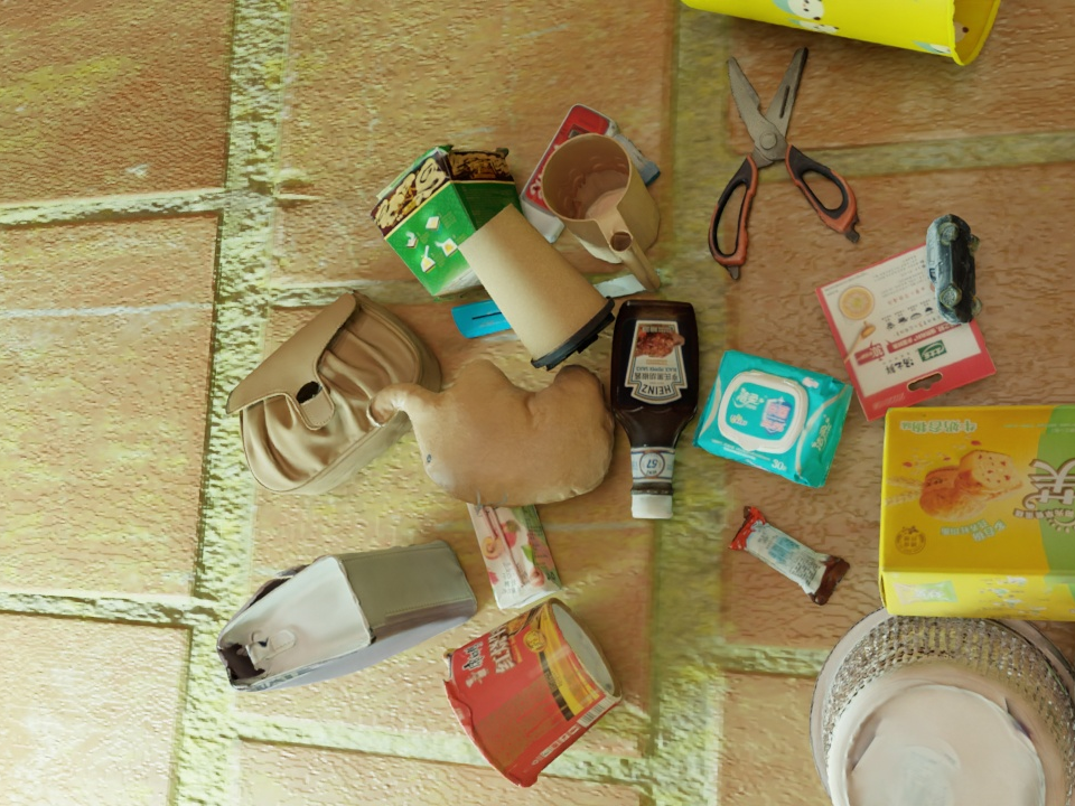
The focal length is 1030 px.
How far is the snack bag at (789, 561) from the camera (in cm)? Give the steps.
Edge pixels: (739, 527), (837, 585)
True span ≈ 9.8 cm
Apparent span = √((837 − 739)² + (585 − 527)²) = 114 px
Depth = focal length × true span ÷ apparent span = 1030 × 9.8 ÷ 114 = 88.5 cm
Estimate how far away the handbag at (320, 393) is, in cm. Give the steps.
Edge pixels: (251, 472), (416, 333)
True span ≈ 21.0 cm
Apparent span = √((416 − 251)² + (472 − 333)²) = 216 px
Depth = focal length × true span ÷ apparent span = 1030 × 21.0 ÷ 216 = 100.1 cm
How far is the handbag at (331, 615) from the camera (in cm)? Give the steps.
Edge pixels: (222, 661), (460, 565)
True span ≈ 22.7 cm
Apparent span = √((460 − 222)² + (661 − 565)²) = 257 px
Depth = focal length × true span ÷ apparent span = 1030 × 22.7 ÷ 257 = 91.0 cm
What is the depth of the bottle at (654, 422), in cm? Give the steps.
Edge pixels: (653, 300), (653, 519)
True span ≈ 19.7 cm
Apparent span = 519 − 300 = 219 px
Depth = focal length × true span ÷ apparent span = 1030 × 19.7 ÷ 219 = 92.7 cm
